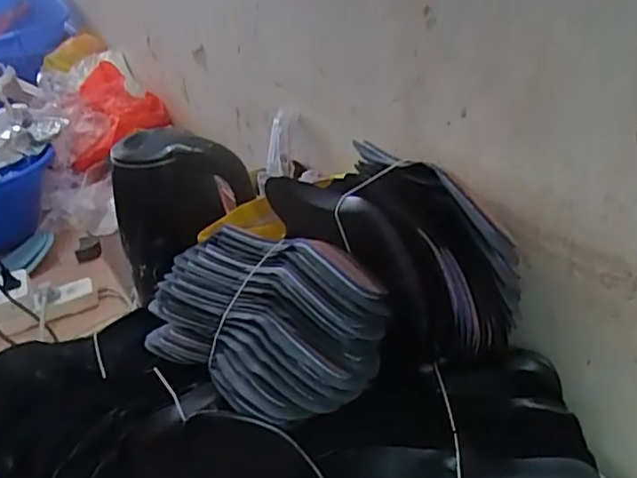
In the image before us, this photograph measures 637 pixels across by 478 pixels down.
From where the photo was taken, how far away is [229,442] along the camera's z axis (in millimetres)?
518

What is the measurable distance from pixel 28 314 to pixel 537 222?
0.748 metres

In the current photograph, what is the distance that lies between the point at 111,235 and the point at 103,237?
1.5 cm

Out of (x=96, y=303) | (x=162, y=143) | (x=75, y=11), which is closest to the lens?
(x=162, y=143)

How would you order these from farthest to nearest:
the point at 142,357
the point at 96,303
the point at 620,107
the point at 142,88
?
1. the point at 142,88
2. the point at 96,303
3. the point at 142,357
4. the point at 620,107

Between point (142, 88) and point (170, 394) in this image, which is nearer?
point (170, 394)

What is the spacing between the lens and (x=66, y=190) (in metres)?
1.334

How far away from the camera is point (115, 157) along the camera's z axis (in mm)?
765

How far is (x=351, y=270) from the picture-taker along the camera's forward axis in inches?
21.97

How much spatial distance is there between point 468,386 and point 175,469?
0.950 ft

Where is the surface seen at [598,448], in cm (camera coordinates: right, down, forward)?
(28.3, 21.2, 60.6)

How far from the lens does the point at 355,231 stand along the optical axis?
570 mm

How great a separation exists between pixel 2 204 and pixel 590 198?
3.203 ft

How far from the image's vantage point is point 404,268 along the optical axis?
53.9cm

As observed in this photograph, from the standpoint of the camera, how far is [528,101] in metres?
0.568

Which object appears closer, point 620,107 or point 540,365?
point 620,107

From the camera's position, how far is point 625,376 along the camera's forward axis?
1.783ft

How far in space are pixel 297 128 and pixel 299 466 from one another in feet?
1.765

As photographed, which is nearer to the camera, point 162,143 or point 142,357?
point 142,357

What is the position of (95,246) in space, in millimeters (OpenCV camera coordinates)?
(-413, 14, 1123)

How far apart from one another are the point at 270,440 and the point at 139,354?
27.3 centimetres

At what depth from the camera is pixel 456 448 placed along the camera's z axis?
52.6 centimetres

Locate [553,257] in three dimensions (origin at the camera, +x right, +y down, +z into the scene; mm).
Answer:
(225, 17, 573)
